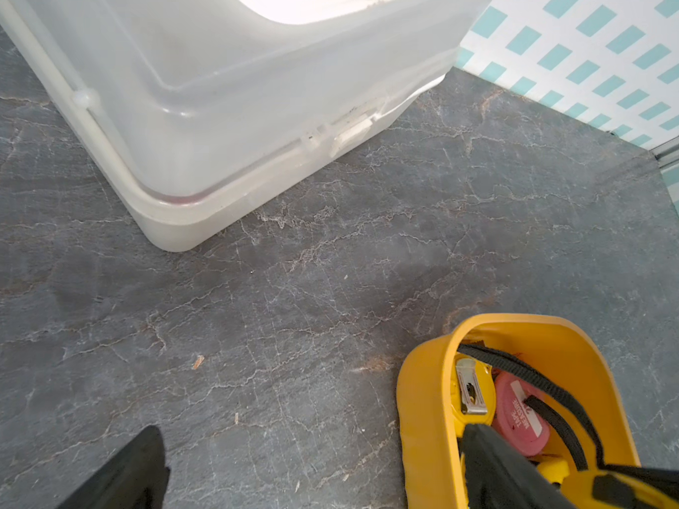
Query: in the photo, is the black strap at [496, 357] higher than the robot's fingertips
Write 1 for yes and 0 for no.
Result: 1
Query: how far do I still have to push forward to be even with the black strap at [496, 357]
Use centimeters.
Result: 12.8 cm
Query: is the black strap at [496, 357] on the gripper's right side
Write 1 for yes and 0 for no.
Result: 1
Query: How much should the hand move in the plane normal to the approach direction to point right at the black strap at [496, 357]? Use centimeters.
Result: right: 13.8 cm and down: 8.5 cm
